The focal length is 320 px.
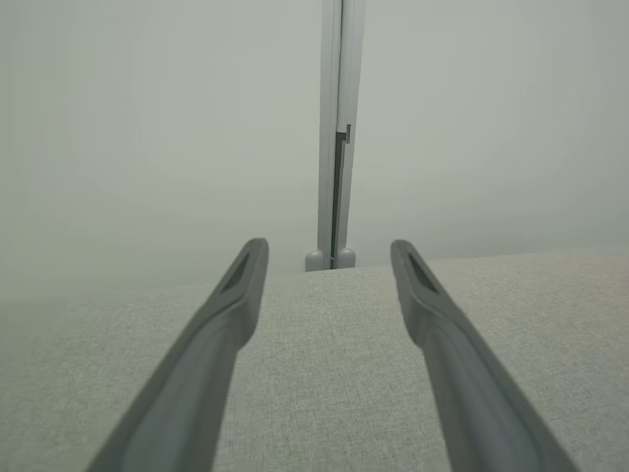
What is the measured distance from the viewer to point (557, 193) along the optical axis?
0.698 metres

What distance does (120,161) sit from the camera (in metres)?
0.547

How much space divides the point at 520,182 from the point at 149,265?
0.792 meters

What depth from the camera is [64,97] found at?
0.495 metres

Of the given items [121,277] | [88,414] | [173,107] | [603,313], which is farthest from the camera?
[121,277]

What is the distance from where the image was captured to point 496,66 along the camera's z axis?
1.828 ft

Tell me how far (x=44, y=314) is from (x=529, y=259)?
57.9cm

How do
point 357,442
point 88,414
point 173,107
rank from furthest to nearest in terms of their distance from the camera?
point 173,107, point 88,414, point 357,442

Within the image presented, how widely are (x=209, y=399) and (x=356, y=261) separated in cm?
66.1

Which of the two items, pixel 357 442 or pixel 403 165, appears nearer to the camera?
pixel 357 442

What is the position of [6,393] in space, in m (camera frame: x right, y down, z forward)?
(-0.224, 0.115, 0.241)

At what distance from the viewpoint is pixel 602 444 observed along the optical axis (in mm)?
188

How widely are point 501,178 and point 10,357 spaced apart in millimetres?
795

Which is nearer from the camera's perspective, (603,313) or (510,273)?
(603,313)

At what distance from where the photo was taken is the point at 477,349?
6.5cm

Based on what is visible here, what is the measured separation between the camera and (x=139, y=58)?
48.6cm

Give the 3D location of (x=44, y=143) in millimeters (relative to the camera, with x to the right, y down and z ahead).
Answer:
(-424, -146, 518)

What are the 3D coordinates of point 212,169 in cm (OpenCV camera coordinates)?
(-17.7, -11.6, 57.4)

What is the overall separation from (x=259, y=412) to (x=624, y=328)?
34.2 centimetres

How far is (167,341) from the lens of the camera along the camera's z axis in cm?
28.7

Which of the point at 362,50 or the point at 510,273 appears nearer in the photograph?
the point at 510,273

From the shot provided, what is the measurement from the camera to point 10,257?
59.3 cm

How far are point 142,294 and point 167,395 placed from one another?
34.8 centimetres
